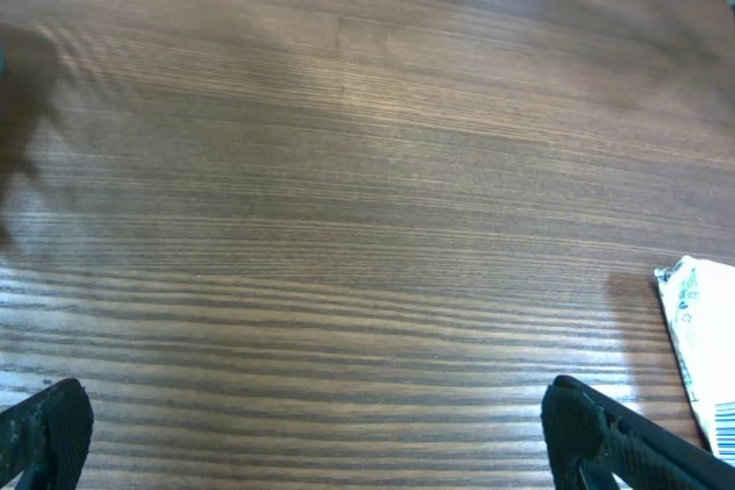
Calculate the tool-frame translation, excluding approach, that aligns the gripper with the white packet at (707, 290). right 21.5 cm, then down 5.7 cm
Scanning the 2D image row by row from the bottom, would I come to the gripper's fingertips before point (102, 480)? no
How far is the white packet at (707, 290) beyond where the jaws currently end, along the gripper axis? approx. 13.7 cm
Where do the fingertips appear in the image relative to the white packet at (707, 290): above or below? below
